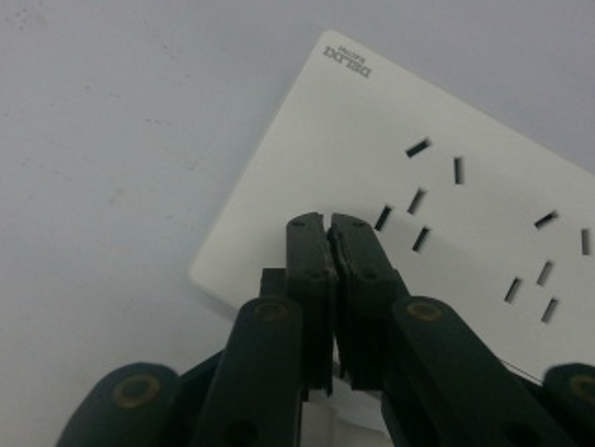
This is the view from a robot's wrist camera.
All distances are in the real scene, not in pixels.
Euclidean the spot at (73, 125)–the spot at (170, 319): 75 mm
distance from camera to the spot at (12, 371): 133 mm
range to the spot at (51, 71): 138 mm
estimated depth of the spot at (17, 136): 136 mm
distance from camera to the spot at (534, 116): 147 mm
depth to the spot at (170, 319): 137 mm
